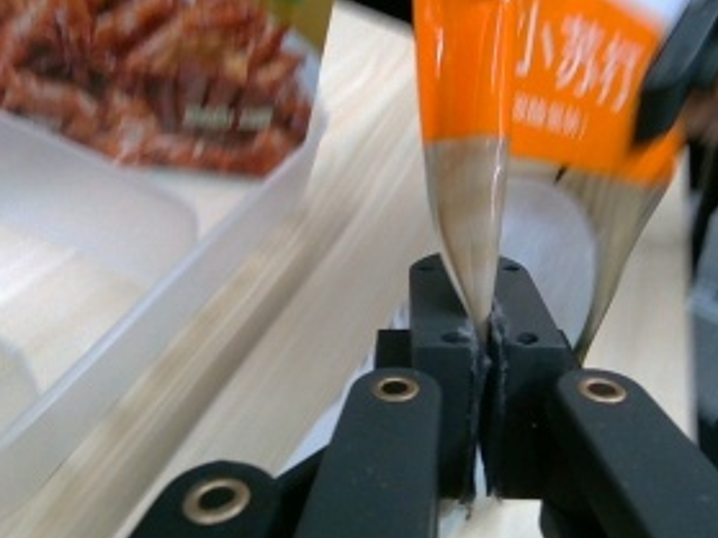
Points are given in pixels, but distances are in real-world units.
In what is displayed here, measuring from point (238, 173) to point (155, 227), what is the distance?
0.284 ft

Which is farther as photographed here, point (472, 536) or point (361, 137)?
point (361, 137)

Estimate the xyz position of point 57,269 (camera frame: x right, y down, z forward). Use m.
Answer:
(-0.129, 0.000, 0.255)

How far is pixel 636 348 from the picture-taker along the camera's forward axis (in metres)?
0.28

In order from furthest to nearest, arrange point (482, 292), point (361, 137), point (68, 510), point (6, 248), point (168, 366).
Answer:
1. point (361, 137)
2. point (6, 248)
3. point (168, 366)
4. point (68, 510)
5. point (482, 292)

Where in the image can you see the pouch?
(552, 73)

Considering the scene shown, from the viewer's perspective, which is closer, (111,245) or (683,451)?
(683,451)

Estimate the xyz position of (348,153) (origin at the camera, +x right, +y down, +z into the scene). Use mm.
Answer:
(-6, -73, 356)

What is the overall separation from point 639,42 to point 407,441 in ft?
0.44

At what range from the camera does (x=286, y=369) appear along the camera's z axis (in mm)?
240

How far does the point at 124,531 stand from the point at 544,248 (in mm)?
161

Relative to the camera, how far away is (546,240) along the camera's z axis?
0.16m

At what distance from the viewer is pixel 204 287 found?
0.24 metres

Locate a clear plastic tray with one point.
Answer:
(127, 330)

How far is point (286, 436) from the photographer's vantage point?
21.9 cm

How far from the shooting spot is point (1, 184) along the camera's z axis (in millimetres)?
249

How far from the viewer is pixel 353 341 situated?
0.26 meters

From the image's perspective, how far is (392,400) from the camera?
0.224ft
